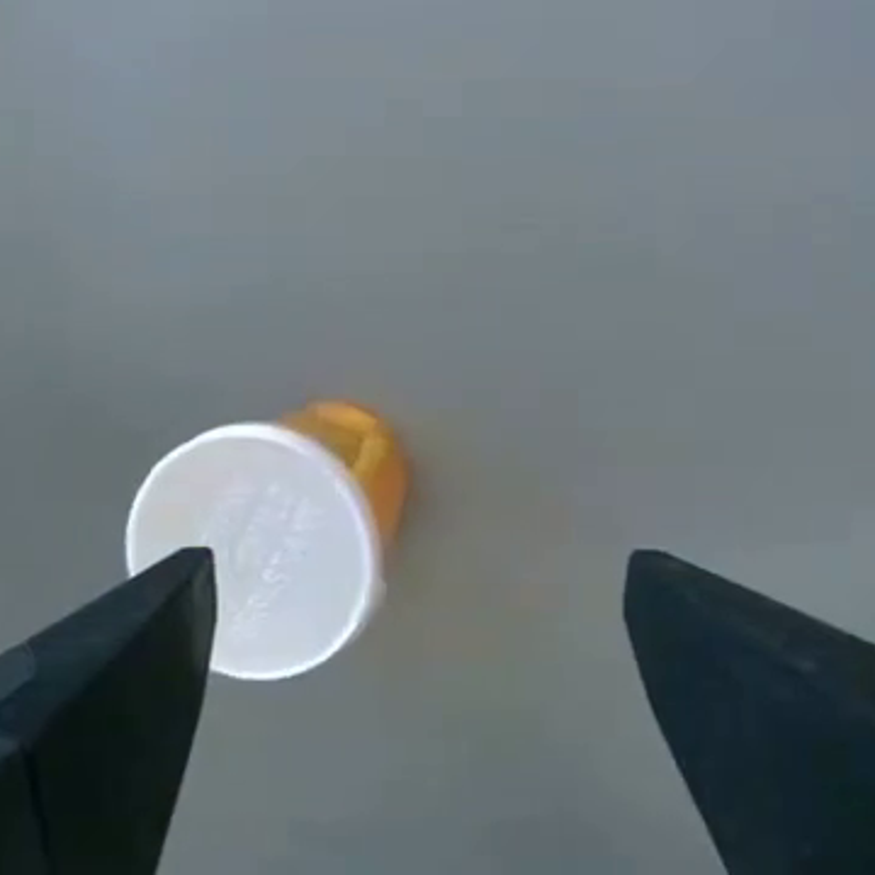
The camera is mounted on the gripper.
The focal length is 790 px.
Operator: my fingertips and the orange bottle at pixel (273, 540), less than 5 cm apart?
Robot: Yes.
